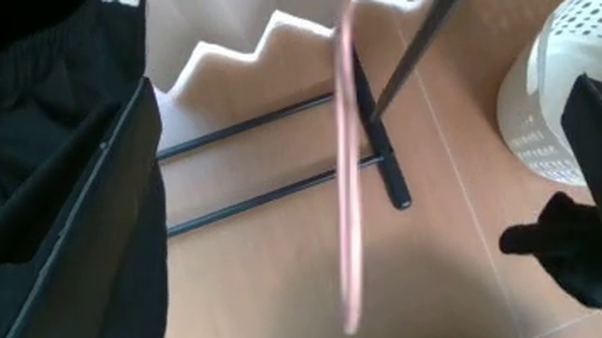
measured distance the surface at (191, 122) to the surface at (306, 227) (m): 0.3
depth to the surface at (531, 305) (m): 1.2
range the surface at (276, 293) to the surface at (224, 117) (m): 0.4
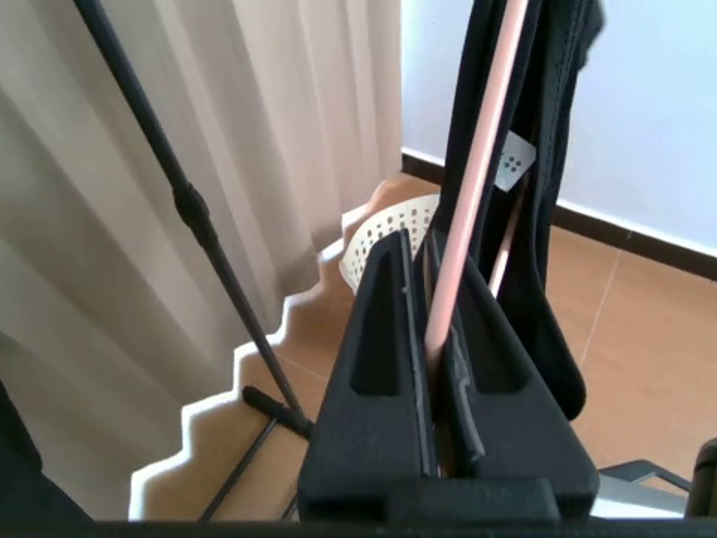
measured distance the surface at (5, 72) to the surface at (309, 272) (m): 1.0
depth to the surface at (622, 465) (m): 0.9
range the surface at (622, 465) to the surface at (668, 67) (m): 0.9
